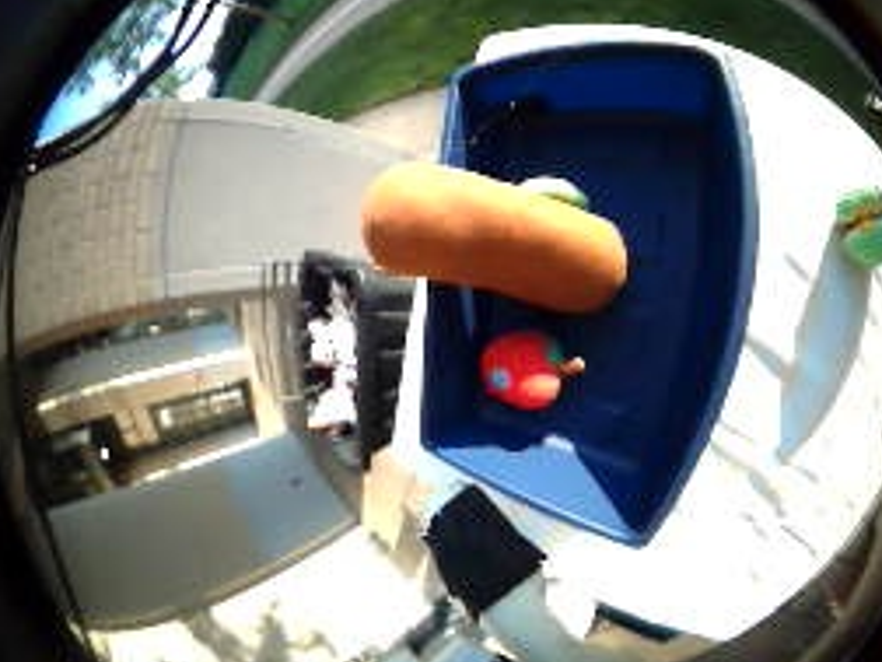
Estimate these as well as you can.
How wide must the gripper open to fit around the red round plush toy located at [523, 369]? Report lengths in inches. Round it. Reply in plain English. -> In reality, the red round plush toy located at [523, 369] is 3 inches wide.
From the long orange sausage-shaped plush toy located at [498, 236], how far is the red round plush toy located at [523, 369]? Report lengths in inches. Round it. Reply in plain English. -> The distance of the long orange sausage-shaped plush toy located at [498, 236] from the red round plush toy located at [523, 369] is about 5 inches.
